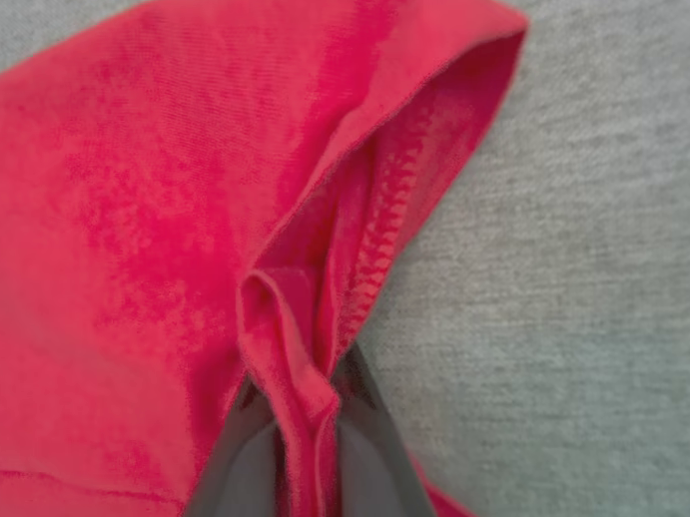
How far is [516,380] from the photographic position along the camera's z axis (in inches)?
3.30

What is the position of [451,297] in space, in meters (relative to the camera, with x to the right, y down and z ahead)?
(0.018, 0.007, 0.087)

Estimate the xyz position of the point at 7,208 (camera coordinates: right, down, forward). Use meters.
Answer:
(-0.082, -0.013, 0.111)

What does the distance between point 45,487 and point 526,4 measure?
5.72 inches

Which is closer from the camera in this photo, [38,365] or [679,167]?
[679,167]

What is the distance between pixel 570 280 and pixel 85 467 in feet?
0.35

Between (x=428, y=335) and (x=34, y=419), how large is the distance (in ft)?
0.32

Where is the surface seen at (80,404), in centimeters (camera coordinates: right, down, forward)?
(-6.1, 3.4, 10.6)

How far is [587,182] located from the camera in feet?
0.27

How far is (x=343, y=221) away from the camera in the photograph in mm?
88

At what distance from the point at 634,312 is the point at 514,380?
0.81 inches

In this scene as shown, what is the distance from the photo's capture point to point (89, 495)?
0.11 m

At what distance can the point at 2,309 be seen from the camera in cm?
11.2

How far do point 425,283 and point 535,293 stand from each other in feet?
0.06

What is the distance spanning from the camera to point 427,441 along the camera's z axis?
3.46 inches

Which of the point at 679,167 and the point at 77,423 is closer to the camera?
the point at 679,167

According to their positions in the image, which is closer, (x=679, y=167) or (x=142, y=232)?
(x=679, y=167)

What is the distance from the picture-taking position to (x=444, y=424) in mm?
87

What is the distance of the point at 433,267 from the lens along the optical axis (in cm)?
8.8

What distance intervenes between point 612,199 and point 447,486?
5.5 cm

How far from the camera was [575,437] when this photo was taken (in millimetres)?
81
